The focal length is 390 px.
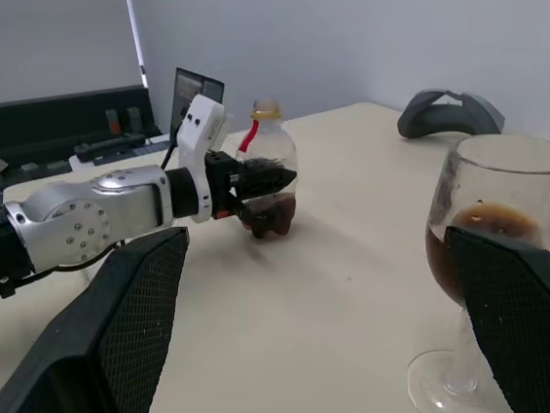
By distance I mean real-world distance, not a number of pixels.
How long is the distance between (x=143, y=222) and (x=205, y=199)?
5.9 cm

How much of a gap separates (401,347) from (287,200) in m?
0.19

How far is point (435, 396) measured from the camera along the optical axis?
0.26 m

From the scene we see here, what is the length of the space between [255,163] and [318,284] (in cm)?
13.3

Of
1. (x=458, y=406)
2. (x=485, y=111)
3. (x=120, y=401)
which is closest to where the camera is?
(x=120, y=401)

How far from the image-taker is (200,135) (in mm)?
334

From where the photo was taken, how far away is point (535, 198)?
6.39 inches

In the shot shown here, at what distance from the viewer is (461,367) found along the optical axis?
27.6 cm

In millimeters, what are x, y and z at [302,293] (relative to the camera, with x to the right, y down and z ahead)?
(25, 80, 353)

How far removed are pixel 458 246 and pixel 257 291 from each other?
275mm

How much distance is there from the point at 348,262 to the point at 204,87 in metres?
0.55

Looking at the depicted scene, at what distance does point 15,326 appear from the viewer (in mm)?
321

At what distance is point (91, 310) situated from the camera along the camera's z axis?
0.06 meters

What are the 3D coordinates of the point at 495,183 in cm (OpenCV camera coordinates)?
(9.8, -1.0, 16.8)

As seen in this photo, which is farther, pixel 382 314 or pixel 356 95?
pixel 356 95

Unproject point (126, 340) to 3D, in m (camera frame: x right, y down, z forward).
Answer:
(-0.025, 0.023, 0.065)

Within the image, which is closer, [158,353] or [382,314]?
[158,353]

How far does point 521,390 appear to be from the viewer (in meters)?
0.07

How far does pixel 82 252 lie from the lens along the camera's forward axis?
302mm

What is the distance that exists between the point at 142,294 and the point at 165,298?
0.041 ft

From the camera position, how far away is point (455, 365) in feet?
0.91

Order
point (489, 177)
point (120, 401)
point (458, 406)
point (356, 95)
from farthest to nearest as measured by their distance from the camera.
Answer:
point (356, 95) → point (458, 406) → point (489, 177) → point (120, 401)

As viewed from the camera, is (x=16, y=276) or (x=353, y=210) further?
(x=353, y=210)
